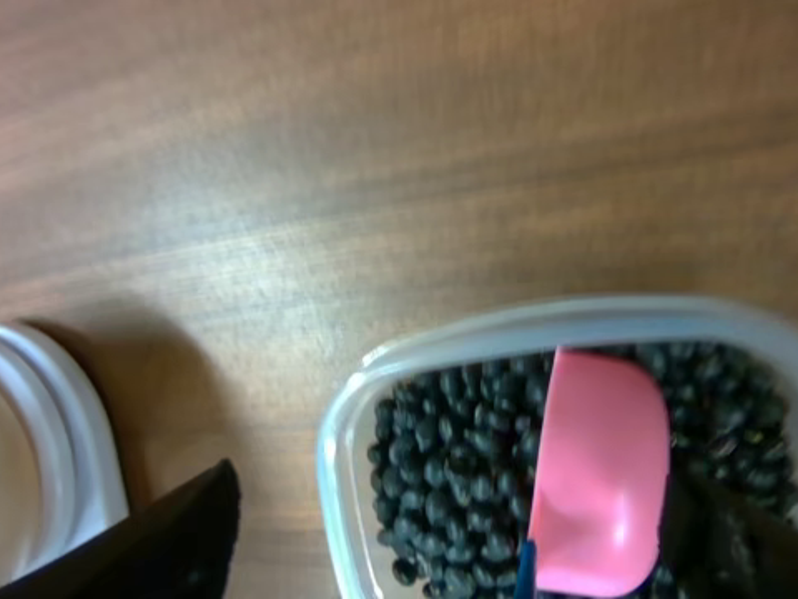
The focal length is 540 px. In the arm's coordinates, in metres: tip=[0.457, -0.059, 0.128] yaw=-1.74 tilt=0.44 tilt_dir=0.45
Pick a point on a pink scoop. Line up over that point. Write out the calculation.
Pink scoop: at (605, 435)
Where the gripper would land: (526, 389)
Offset right in the picture ≈ 0.024 m
Offset up in the picture ≈ -0.005 m
Picture right, in the arm's axes = (cos(yaw), sin(yaw)) = (cos(-1.74), sin(-1.74)) = (-0.168, -0.986)
Picture up, in the arm's axes = (-sin(yaw), cos(yaw)) = (0.986, -0.168)
Move = offset right * picture right + offset up * picture up = 0.024 * (-0.168, -0.986) + (-0.005) * (0.986, -0.168) = (-0.009, -0.023) m
Goal = tip + move = (0.457, -0.059) + (-0.009, -0.023) = (0.448, -0.082) m
Distance to move = sqrt((-0.009)^2 + (-0.023)^2) = 0.025 m
Lined up before the move (within 0.02 m)? 0.025 >= 0.02, so no
